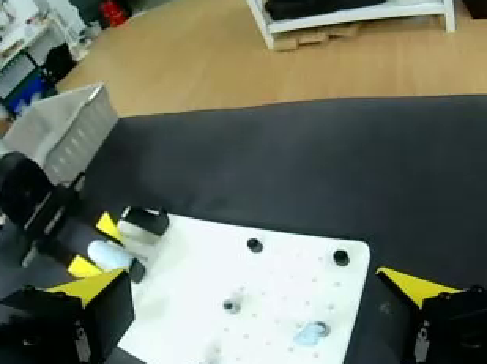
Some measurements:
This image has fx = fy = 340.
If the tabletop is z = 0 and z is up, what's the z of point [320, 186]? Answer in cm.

approximately 0 cm

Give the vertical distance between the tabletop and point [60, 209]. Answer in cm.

approximately 8 cm

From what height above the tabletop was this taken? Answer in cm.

approximately 26 cm

